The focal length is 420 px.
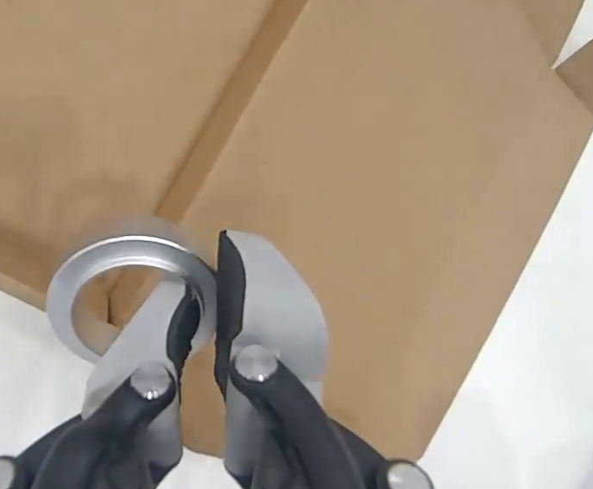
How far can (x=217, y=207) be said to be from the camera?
18.9 cm

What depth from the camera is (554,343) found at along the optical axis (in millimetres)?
390

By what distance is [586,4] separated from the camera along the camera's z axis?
0.376 meters

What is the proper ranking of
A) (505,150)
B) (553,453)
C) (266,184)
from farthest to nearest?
1. (553,453)
2. (505,150)
3. (266,184)

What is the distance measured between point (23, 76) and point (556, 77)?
1.230 feet

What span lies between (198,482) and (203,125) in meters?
0.230

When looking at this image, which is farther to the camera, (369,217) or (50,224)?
(369,217)

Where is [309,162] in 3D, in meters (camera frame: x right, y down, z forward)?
(0.007, -0.040, 0.217)

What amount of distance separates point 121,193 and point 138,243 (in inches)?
5.32

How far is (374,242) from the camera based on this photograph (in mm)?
260

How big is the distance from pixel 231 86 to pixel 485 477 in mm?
370

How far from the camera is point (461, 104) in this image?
0.288m

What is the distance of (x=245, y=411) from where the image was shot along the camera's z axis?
84mm

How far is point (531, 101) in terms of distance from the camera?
0.341m

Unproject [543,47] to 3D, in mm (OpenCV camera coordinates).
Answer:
(174, -140, 336)

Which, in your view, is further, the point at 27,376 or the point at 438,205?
the point at 438,205

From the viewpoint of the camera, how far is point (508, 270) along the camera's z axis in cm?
35.1

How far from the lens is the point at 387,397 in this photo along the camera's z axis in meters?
0.310

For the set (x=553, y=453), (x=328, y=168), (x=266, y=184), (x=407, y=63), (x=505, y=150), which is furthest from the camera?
(x=553, y=453)

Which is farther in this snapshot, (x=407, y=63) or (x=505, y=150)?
(x=505, y=150)

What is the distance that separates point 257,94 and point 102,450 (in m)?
0.164

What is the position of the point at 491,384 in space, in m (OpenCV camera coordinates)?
(0.156, 0.114, 0.362)

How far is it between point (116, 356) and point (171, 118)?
0.601 feet
